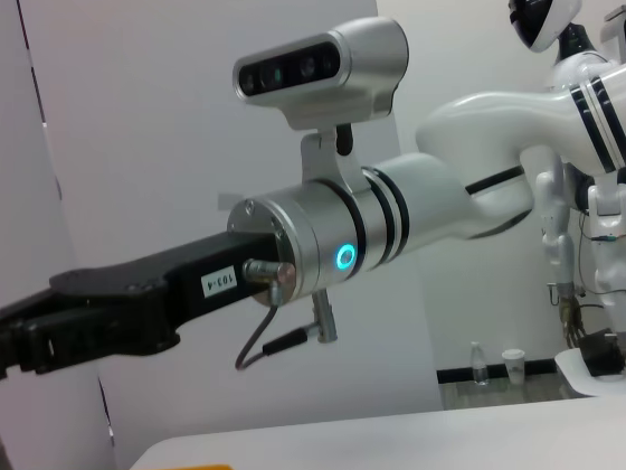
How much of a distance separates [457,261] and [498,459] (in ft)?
7.450

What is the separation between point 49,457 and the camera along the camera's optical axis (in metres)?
0.699

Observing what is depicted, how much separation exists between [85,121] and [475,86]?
202.6 centimetres

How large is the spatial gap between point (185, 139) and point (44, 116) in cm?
16.9

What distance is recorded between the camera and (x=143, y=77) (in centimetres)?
77.9

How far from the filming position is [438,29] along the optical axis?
100.00 inches

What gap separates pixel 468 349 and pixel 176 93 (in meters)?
2.384

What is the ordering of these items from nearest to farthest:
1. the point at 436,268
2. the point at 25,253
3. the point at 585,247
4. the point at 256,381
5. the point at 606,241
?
1. the point at 25,253
2. the point at 256,381
3. the point at 606,241
4. the point at 585,247
5. the point at 436,268

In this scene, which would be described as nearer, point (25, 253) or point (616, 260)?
point (25, 253)

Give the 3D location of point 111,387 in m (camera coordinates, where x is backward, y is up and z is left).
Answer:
(-0.844, -0.188, 0.248)

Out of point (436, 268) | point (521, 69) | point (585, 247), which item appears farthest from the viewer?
point (436, 268)

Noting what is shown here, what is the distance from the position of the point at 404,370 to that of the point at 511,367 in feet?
7.491

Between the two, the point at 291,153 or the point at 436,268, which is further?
the point at 436,268

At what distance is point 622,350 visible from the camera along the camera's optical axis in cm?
183.7

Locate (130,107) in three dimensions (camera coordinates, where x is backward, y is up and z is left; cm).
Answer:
(-78.6, 14.7, 21.1)

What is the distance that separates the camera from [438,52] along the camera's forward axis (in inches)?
100.63

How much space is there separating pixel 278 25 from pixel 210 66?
9.0cm

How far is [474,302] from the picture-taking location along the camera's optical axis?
2.875 meters

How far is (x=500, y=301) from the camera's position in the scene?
2.857m

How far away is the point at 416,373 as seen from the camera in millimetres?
796

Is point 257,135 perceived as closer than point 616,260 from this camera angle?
Yes

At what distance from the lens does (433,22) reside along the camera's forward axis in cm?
253.8

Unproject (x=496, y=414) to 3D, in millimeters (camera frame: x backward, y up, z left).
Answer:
(-716, -187, -191)
